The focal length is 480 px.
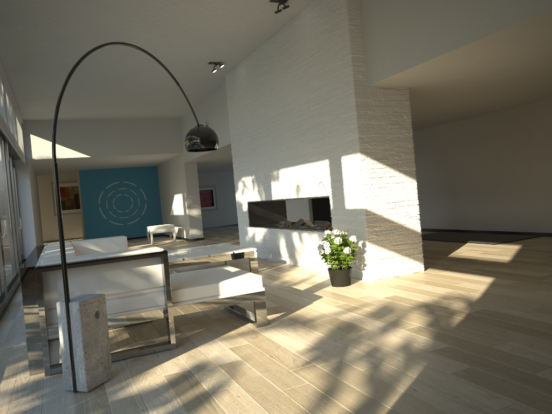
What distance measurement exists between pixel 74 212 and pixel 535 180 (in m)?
15.3

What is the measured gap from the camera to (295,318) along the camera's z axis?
3.60 m

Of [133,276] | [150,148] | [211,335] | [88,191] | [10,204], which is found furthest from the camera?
[88,191]

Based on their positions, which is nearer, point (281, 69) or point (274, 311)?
point (274, 311)

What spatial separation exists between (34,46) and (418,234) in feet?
16.8

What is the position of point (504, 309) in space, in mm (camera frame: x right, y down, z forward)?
(1604, 761, 3359)

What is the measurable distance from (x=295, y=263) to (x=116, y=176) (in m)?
9.75

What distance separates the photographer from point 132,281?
10.1ft

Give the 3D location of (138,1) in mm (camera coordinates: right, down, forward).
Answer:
(-1419, -2050, 4925)

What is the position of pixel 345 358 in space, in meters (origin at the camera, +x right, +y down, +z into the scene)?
(0.38, 0.88, 2.65)

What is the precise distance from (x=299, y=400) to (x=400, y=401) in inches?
17.5

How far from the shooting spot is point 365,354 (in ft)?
8.81

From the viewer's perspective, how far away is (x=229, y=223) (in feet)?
55.9

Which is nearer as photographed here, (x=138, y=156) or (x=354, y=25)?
(x=354, y=25)

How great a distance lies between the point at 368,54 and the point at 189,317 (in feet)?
9.94

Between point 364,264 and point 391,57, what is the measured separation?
2.03m

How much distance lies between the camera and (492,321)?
309cm

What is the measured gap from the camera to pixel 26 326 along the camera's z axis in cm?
283

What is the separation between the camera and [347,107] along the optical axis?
16.0 feet

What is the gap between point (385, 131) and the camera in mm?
4900

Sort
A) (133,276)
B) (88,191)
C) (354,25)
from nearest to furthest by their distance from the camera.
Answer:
(133,276), (354,25), (88,191)

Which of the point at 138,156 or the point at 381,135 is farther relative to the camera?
the point at 138,156

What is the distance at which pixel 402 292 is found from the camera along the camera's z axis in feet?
13.6
